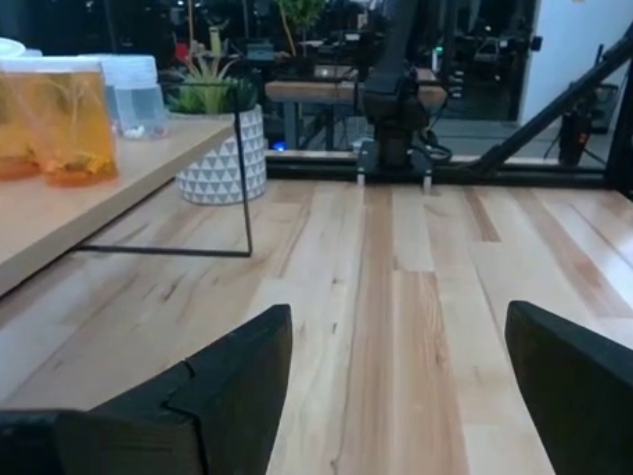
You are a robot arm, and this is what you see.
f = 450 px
what's the in-plane offset to the white cap located at [56, 63] from the tool tip's line
Measure in mm. Use signs: + is left and up.

[165, 66]

Looking down the gripper's axis, how far ahead of the tips is the white cap located at [56, 63] in mm?

149

